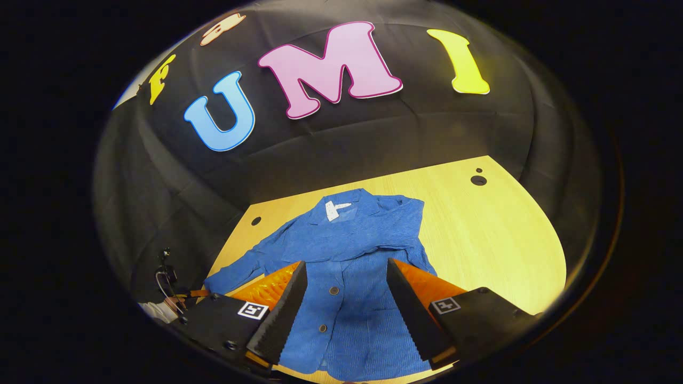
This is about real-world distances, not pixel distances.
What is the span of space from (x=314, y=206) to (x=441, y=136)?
535 mm

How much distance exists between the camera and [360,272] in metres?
0.33

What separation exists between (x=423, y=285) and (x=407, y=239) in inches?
10.24

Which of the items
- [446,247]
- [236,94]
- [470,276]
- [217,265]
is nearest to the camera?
[470,276]

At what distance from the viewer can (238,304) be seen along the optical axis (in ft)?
0.20

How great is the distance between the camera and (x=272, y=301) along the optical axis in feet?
0.25

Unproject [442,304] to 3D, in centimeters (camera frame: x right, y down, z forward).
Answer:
(5.3, 6.5, 6.2)

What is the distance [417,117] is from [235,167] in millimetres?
729

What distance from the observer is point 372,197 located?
0.53 meters

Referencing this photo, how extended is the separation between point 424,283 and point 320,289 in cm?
28.6

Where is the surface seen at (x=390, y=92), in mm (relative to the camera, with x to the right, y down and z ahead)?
(135, -332, 382)

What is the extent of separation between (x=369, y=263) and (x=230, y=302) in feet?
1.03

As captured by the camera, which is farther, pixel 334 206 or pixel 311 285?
pixel 334 206

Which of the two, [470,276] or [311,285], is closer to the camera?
[470,276]

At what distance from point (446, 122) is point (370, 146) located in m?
0.28

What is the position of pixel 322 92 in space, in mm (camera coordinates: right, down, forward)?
(-59, -338, 405)

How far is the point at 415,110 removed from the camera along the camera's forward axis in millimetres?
419

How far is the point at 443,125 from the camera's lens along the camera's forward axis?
440 mm

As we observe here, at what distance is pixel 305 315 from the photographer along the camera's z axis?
25.8cm

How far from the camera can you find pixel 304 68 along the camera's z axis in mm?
343

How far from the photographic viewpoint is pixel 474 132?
0.43 m

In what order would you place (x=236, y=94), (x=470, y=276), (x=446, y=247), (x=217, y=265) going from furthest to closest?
(x=217, y=265) > (x=236, y=94) > (x=446, y=247) > (x=470, y=276)
